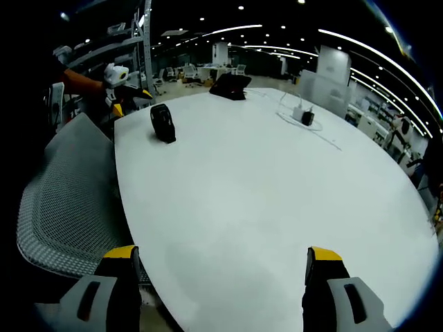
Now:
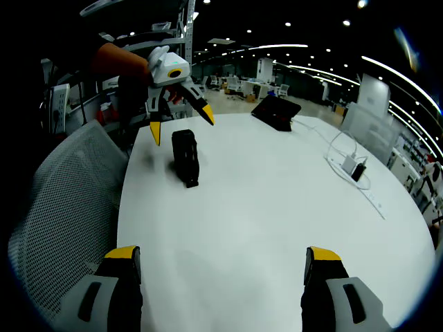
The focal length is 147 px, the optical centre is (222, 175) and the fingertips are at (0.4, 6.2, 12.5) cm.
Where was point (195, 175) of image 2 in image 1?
[172, 135]
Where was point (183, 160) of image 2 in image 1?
[161, 125]
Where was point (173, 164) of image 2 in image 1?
[153, 132]
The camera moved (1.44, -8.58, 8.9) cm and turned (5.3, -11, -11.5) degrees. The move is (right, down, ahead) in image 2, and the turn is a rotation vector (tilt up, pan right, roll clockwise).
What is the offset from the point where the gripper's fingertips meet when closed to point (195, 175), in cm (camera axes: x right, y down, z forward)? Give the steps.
Same point in image 1: (172, 135)
Lens distortion: too large to triangulate
Depth by eye ≈ 27.7 cm
Right of the camera ≈ -5.2 cm
Down from the camera ≈ 0.1 cm
Offset = (right, down, depth) − fingertips = (-5.2, 0.1, 27.7) − (0.4, 6.2, 12.5) = (-5.6, -6.1, 15.2) cm
Between the fingers? no
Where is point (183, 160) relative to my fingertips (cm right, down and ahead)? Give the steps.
Same point in image 1: (161, 125)
Lens distortion: too large to triangulate
Depth by eye ≈ 26.9 cm
Right of the camera ≈ -7.5 cm
Down from the camera ≈ -2.7 cm
Offset = (right, down, depth) − fingertips = (-7.5, -2.7, 26.9) − (0.4, 6.2, 12.5) = (-7.9, -8.9, 14.4) cm
Between the fingers? no
